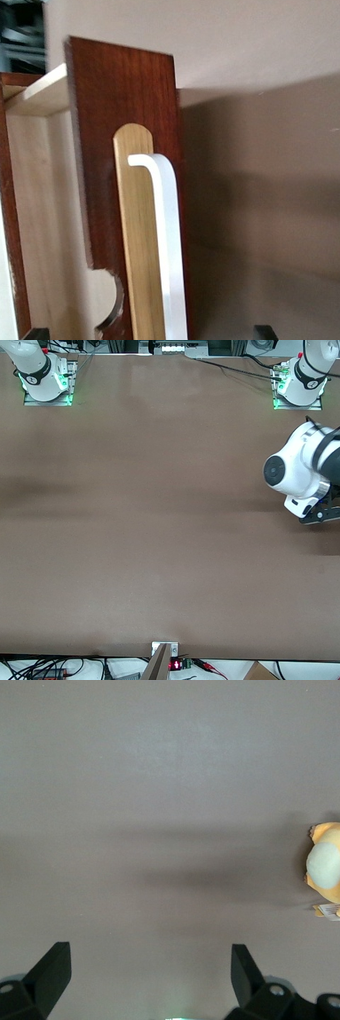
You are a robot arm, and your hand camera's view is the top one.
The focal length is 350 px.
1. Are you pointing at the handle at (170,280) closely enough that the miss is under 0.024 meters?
yes
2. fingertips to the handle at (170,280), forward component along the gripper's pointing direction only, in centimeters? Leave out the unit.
5.1
